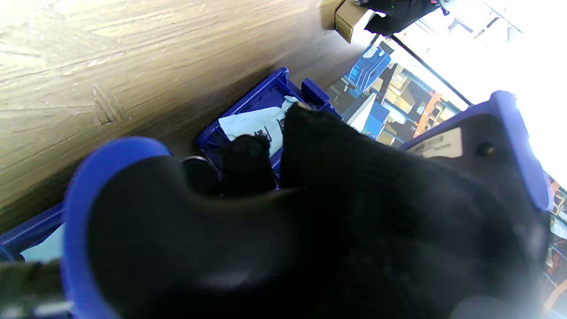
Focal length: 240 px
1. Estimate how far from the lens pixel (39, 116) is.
Depth: 165 millimetres.
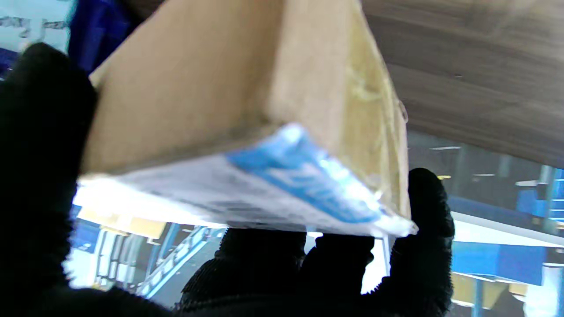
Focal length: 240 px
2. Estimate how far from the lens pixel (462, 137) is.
Depth: 467 millimetres.
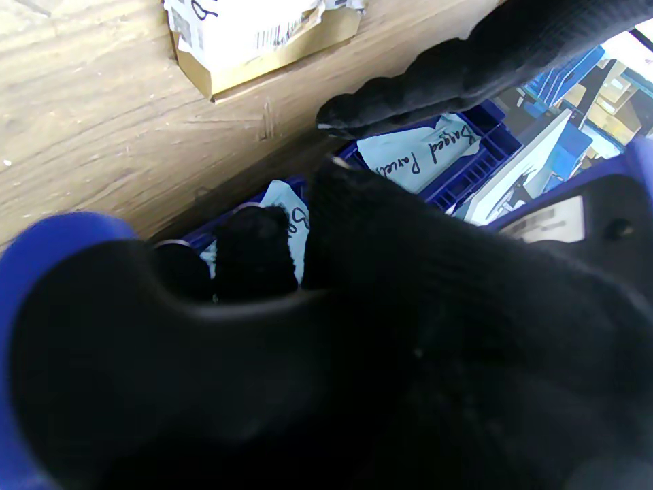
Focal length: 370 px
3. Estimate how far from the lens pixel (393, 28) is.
Depth: 327 millimetres.
